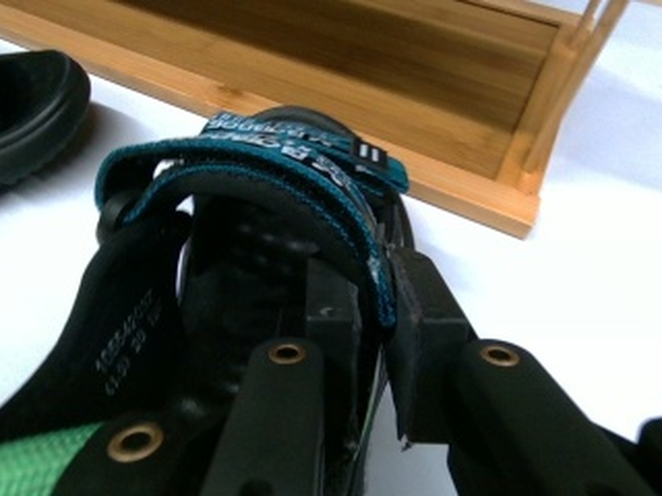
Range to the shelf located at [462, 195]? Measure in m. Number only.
0.199
